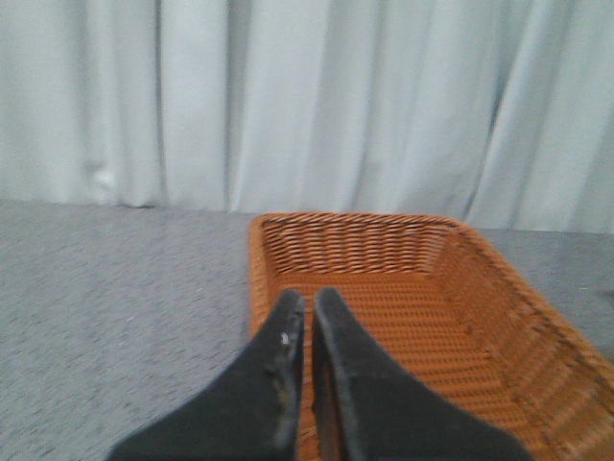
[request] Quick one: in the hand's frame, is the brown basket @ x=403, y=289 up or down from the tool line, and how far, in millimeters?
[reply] down 175 mm
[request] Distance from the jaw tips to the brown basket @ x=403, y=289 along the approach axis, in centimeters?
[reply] 33.1 cm
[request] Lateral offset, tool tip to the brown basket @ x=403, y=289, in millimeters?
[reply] right 104 mm
